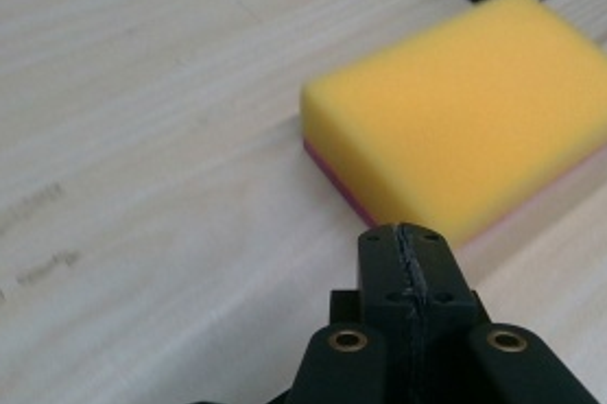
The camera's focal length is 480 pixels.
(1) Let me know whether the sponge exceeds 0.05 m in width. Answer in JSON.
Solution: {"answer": true}
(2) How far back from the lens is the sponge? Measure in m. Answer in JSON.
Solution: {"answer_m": 0.152}
